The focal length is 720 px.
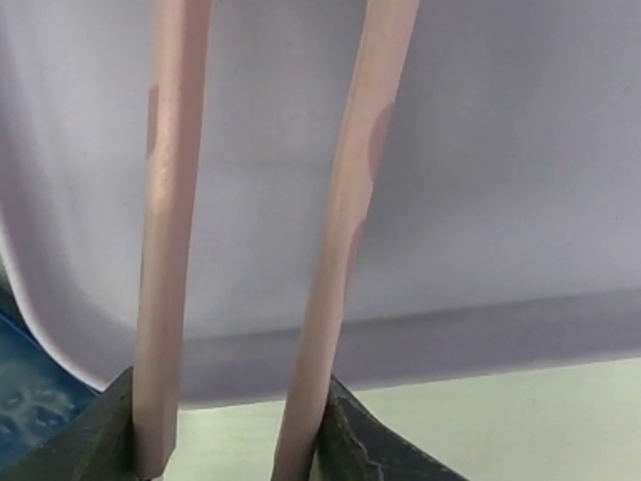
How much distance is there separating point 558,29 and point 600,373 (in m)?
0.091

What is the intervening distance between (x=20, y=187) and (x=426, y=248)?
0.087 m

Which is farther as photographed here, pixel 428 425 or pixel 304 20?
pixel 428 425

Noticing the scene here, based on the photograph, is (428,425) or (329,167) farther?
(428,425)

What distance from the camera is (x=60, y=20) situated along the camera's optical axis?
0.128 m

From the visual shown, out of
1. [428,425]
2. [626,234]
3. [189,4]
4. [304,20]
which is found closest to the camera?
[189,4]

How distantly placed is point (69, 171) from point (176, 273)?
0.049 meters

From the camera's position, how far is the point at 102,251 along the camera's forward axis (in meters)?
0.151

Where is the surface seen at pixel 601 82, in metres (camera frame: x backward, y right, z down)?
(-0.149, 0.054, -0.030)

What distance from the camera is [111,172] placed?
0.469ft

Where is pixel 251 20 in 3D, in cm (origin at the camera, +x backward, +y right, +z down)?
(-13.3, -1.3, -3.9)

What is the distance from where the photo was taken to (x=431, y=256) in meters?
0.164

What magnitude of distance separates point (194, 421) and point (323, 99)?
0.088 m

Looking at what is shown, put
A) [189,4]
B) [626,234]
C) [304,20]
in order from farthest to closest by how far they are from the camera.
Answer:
[626,234]
[304,20]
[189,4]

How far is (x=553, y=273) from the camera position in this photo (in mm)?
170

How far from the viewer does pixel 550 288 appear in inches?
6.77

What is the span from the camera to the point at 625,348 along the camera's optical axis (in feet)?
0.575

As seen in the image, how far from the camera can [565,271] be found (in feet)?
0.559

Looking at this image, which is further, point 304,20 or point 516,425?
point 516,425

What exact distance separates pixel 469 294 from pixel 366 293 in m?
0.024

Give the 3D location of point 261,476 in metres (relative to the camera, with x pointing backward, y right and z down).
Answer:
(-0.192, -0.016, 0.065)

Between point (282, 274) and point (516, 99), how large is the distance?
5.9cm

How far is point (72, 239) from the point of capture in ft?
0.489
